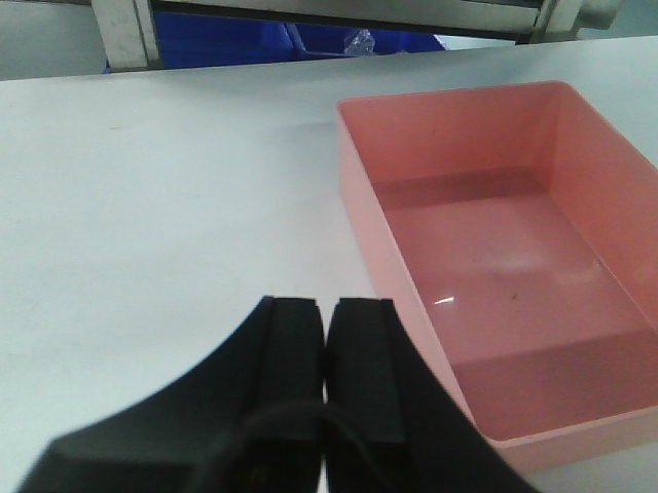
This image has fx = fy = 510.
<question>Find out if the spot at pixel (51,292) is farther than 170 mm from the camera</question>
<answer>yep</answer>
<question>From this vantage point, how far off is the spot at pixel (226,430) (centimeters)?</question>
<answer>6.4 cm</answer>
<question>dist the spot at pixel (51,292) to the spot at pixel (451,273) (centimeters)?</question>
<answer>32.7 cm</answer>
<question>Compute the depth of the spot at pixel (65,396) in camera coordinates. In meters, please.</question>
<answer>0.349 m</answer>
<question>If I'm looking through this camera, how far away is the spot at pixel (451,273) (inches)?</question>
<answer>17.1 in</answer>
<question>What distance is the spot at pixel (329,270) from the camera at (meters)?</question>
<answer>0.432 m</answer>
